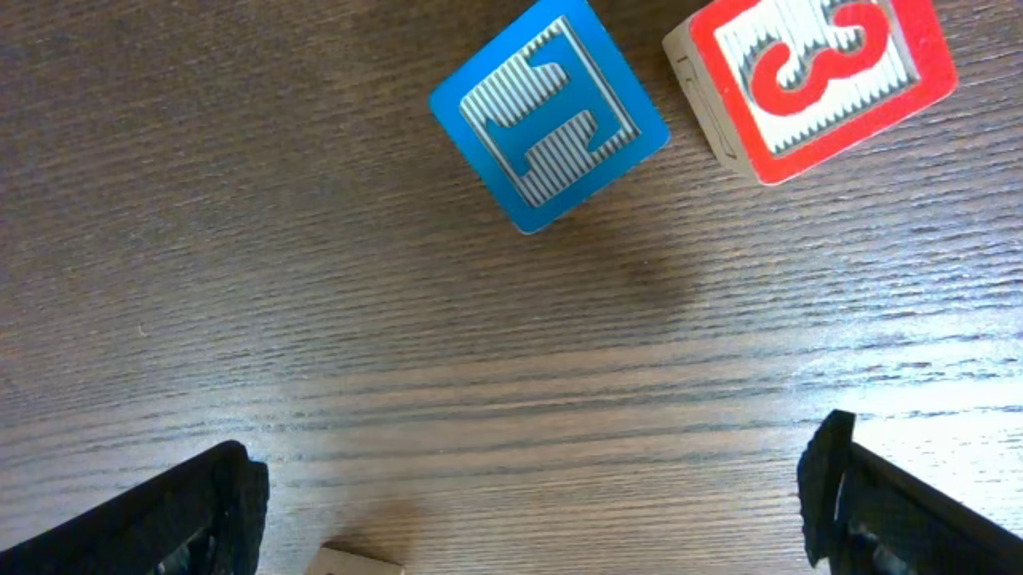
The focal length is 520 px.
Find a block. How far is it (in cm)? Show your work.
Pixel: (545, 111)
Endpoints: (472, 167), (622, 58)
Apparent size = √((622 - 472)² + (167 - 58)²) = 185 px
Physical size ≈ 3.0 cm
Distance = focal length · physical size / apparent size = 520 · 3.0 / 185 = 8.4 cm
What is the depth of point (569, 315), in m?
0.131
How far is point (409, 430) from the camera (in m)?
0.150
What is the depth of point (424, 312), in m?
0.136
